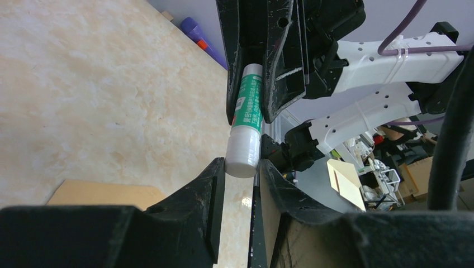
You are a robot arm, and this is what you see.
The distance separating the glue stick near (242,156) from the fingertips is 0.6 inches.
